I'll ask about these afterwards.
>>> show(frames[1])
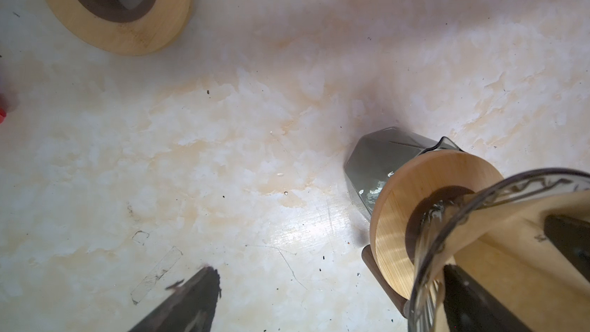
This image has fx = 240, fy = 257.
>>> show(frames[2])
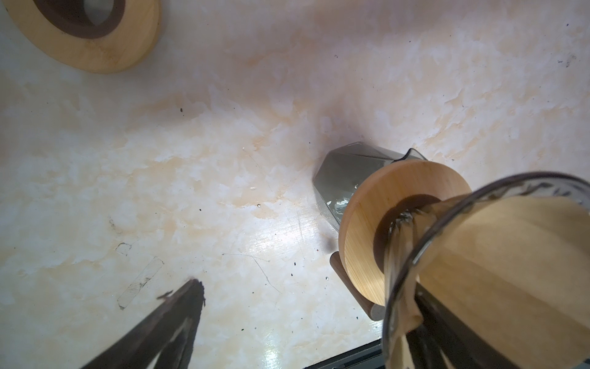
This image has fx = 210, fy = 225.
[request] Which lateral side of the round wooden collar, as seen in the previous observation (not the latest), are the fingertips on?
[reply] Left
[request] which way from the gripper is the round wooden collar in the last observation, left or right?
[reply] Right
